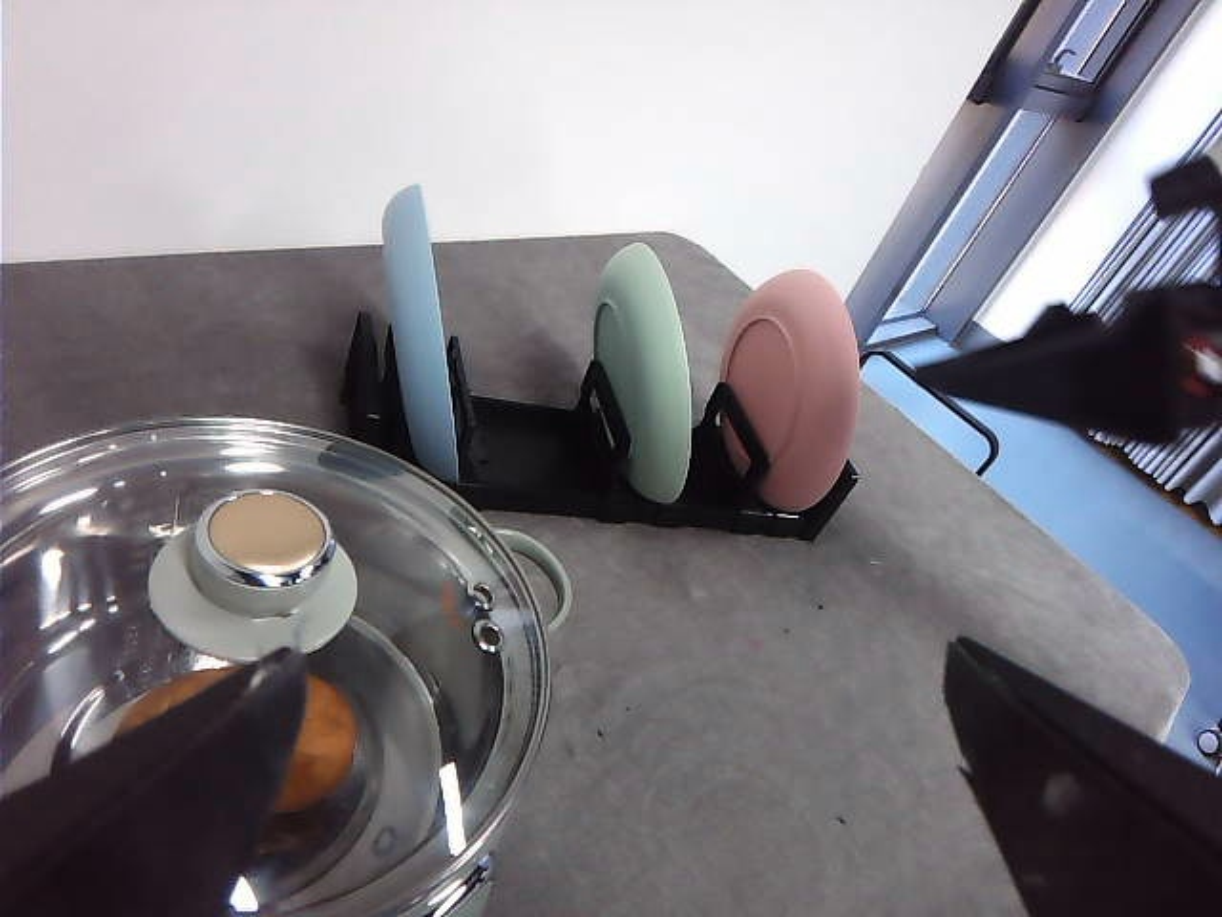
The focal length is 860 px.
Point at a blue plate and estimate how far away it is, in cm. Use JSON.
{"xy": [422, 325], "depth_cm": 50.3}
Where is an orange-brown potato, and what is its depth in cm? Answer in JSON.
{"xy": [316, 742], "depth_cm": 36.2}
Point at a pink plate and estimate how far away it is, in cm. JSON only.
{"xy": [795, 383], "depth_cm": 66.6}
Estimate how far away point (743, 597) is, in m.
0.682
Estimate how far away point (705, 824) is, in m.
0.512
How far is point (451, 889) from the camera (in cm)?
31.2
